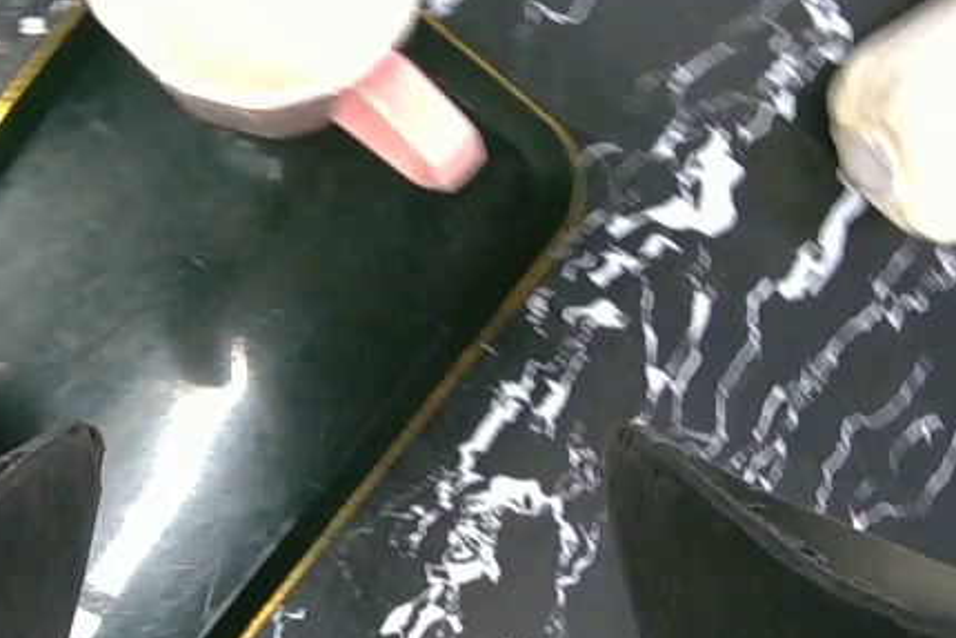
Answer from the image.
> Am I to the right of the handle @ (396,114), meaning I should slide left?
1) No
2) Yes
1
> Moving forward 9.2 inches along where it's aimed, does the hand stay short of the handle @ (396,114)?
1) Yes
2) No
2
